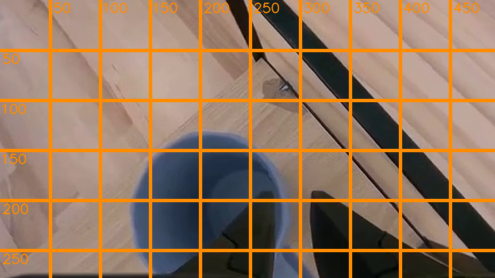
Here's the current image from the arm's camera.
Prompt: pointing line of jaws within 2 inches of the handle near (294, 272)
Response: No.

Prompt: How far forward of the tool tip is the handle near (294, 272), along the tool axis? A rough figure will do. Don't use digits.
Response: Two inches.

